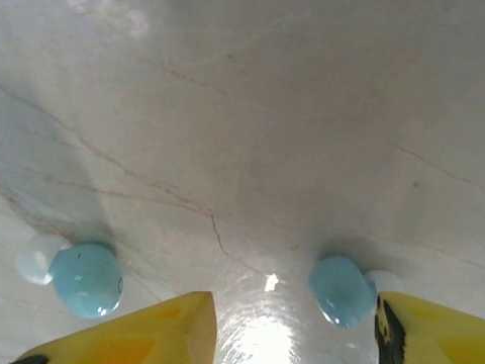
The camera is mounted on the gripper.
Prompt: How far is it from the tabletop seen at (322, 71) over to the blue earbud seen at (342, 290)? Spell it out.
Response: Fifty-six millimetres

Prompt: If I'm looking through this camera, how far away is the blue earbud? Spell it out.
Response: Ninety-nine millimetres

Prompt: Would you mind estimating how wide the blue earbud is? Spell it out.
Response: Nineteen millimetres

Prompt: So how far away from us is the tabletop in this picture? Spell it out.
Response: Seventy-two millimetres

